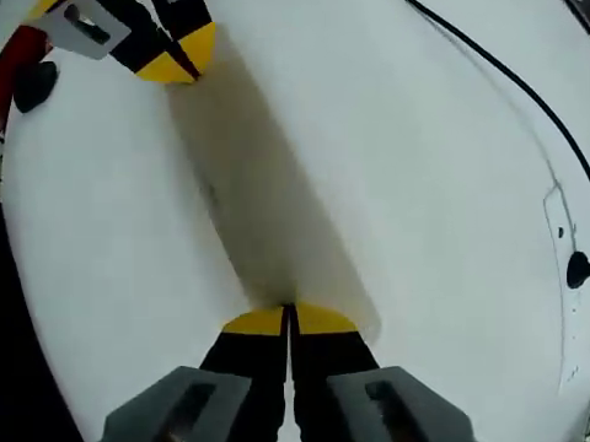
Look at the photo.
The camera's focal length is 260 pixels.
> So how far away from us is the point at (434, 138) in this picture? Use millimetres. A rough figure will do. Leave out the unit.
157
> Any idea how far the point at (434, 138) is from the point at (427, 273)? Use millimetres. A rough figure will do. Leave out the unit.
92
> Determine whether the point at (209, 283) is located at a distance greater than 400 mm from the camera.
no
